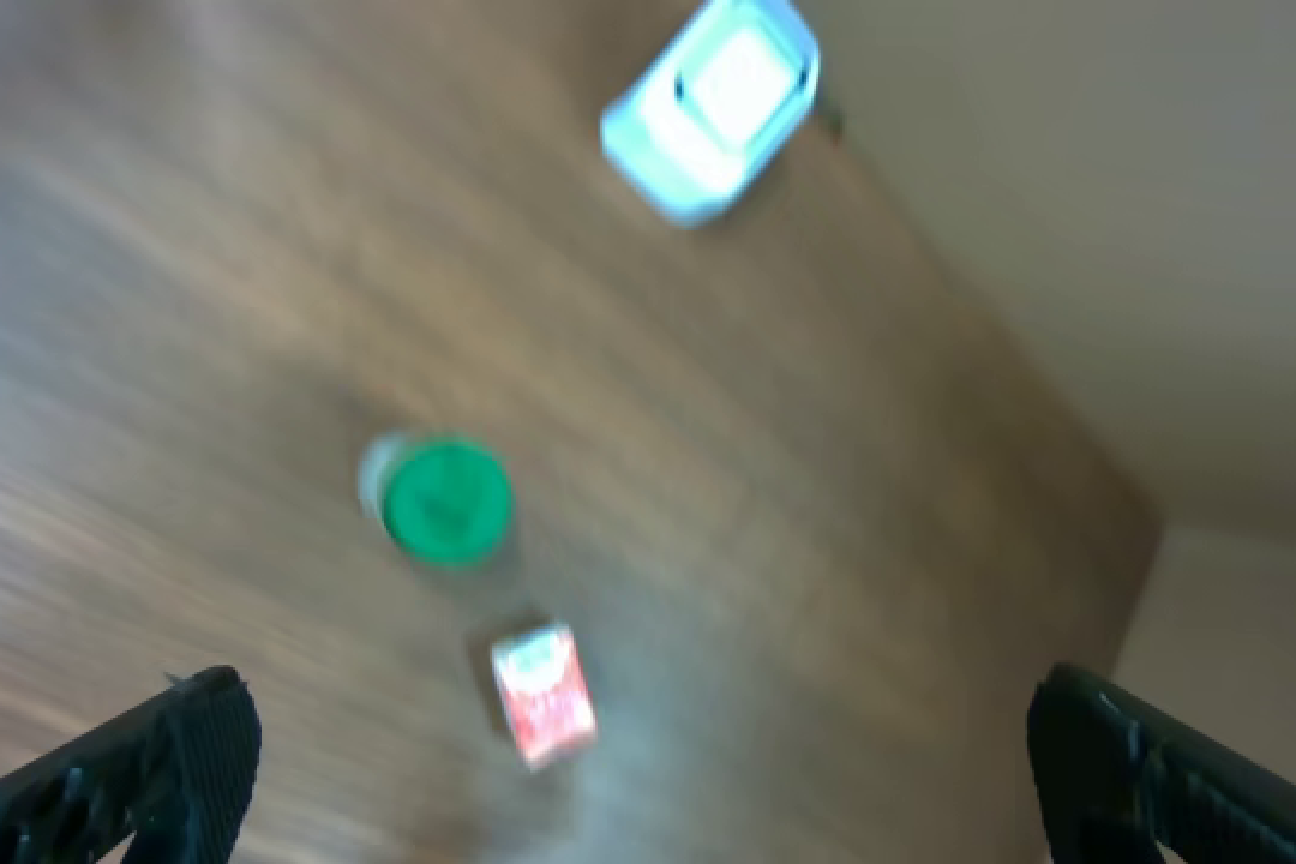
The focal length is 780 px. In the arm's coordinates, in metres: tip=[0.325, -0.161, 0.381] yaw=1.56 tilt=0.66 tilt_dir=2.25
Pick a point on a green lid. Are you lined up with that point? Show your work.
Green lid: at (445, 507)
Going straight down, the gripper lands at: (281, 459)
Error right in the picture ~ 0.070 m
Error up in the picture ~ -0.021 m
Picture right, in the arm's axes = (cos(yaw), sin(yaw)) = (cos(1.56), sin(1.56)) = (0.011, 1.000)
Picture up, in the arm's axes = (-sin(yaw), cos(yaw)) = (-1.000, 0.011)
Move = error right * picture right + error up * picture up = 0.070 * (0.011, 1.000) + (-0.021) * (-1.000, 0.011) = (0.022, 0.070) m
New position = tip + move = (0.325, -0.161) + (0.022, 0.070) = (0.347, -0.091) m
Distance to move = sqrt(0.022**2 + 0.070**2) = 0.073 m
Lined up (within 0.02 m)? 0.073 >= 0.02, so no
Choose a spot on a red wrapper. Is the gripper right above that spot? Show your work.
Red wrapper: at (541, 685)
Going straight down, the gripper lands at: (281, 459)
Error right in the picture ~ 0.148 m
Error up in the picture ~ -0.148 m
Picture right, in the arm's axes = (cos(yaw), sin(yaw)) = (cos(1.56), sin(1.56)) = (0.011, 1.000)
Picture up, in the arm's axes = (-sin(yaw), cos(yaw)) = (-1.000, 0.011)
Move = error right * picture right + error up * picture up = 0.148 * (0.011, 1.000) + (-0.148) * (-1.000, 0.011) = (0.150, 0.146) m
New position = tip + move = (0.325, -0.161) + (0.150, 0.146) = (0.475, -0.015) m
Distance to move = sqrt(0.150**2 + 0.146**2) = 0.209 m
Lined up (within 0.02 m)? 0.209 >= 0.02, so no
